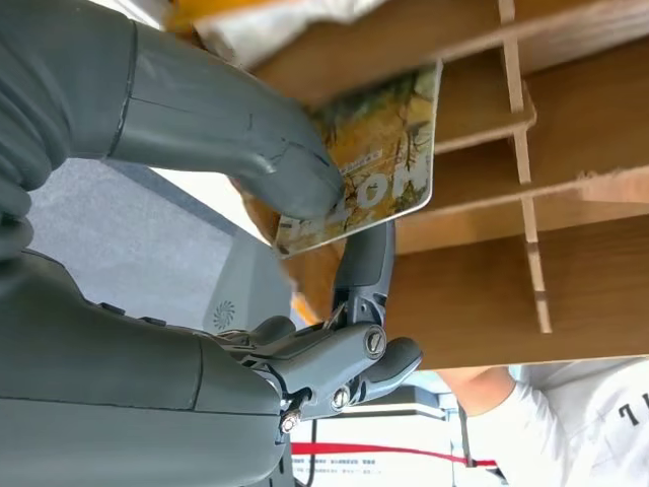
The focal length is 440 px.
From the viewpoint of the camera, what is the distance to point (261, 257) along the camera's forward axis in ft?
4.535

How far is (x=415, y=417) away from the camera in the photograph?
5497mm

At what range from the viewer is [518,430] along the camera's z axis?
2.129 feet

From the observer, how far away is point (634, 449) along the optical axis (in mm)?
638

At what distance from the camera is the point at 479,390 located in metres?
0.644

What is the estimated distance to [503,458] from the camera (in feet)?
2.188

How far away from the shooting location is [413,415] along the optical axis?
5.506 meters
